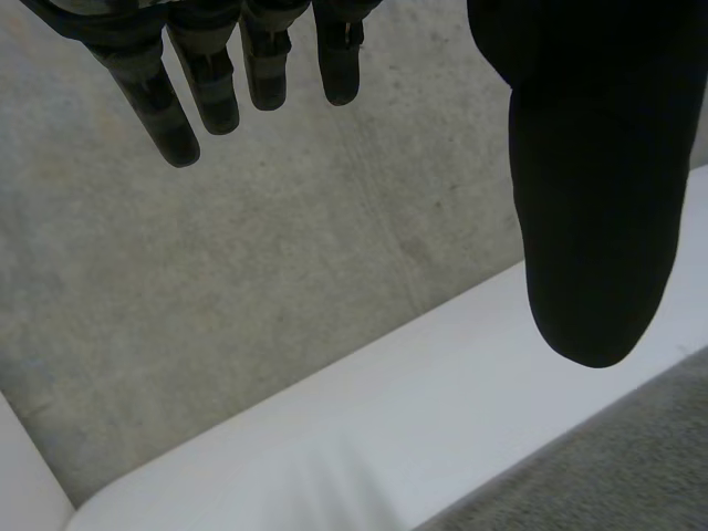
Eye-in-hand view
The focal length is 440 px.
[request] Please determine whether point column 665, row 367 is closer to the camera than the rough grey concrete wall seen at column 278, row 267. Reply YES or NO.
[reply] YES
